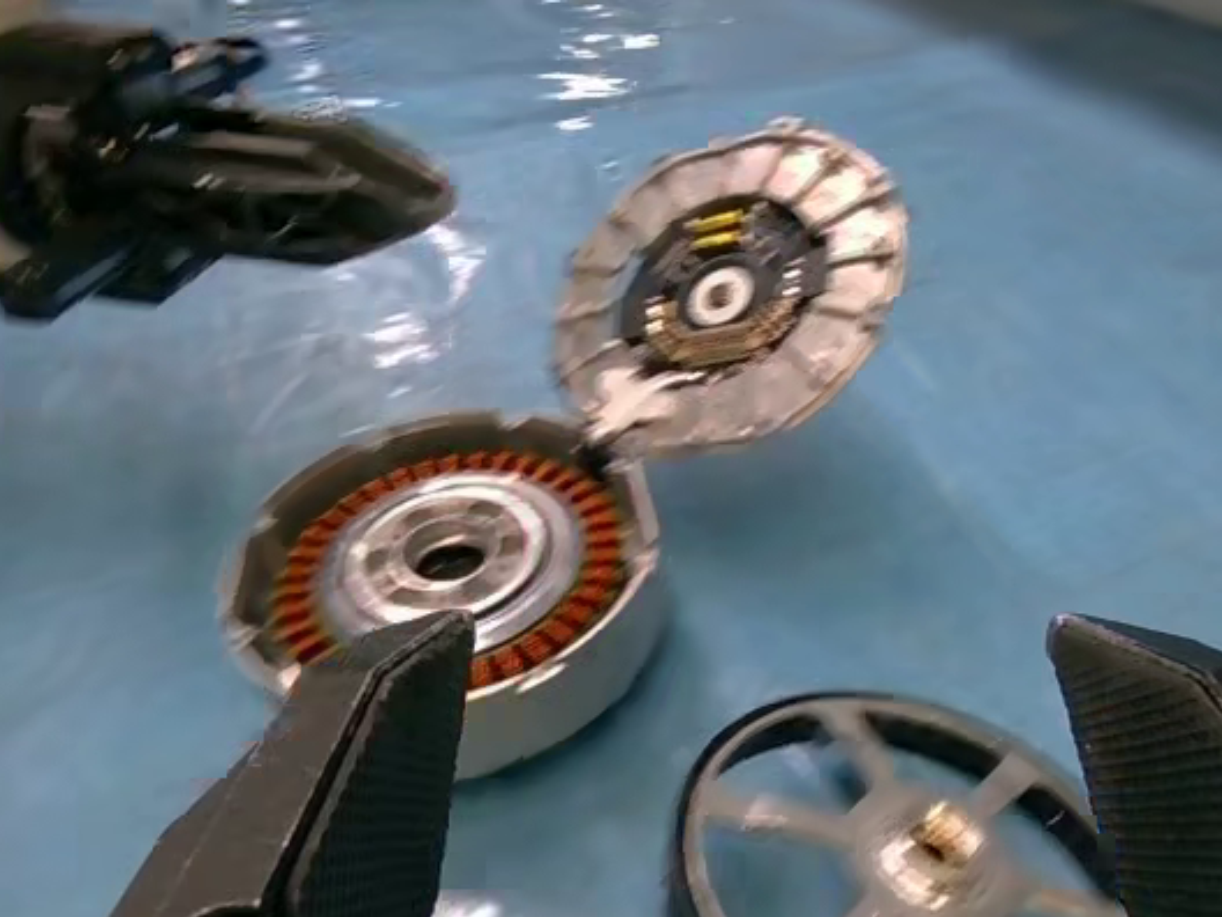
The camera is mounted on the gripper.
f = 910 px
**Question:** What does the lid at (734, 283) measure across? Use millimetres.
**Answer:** 92 millimeters.

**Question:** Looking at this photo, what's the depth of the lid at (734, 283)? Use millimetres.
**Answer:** 228 millimeters.

